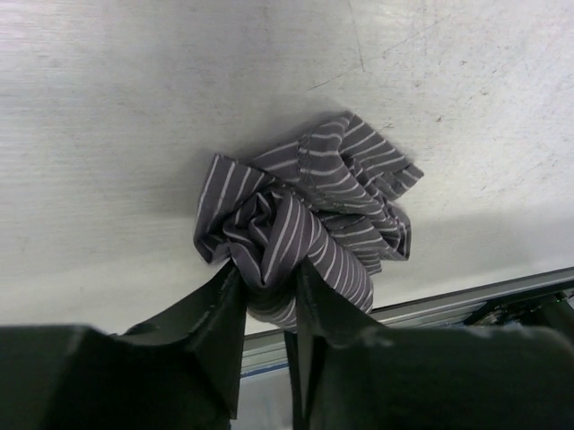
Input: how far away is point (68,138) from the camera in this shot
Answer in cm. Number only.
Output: 10.8
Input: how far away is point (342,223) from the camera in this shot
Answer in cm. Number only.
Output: 16.3
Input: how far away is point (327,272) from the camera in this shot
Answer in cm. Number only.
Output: 15.5
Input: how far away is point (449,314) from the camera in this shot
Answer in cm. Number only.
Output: 40.2
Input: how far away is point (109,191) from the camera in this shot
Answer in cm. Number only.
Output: 12.8
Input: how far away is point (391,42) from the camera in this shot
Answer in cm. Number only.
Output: 11.4
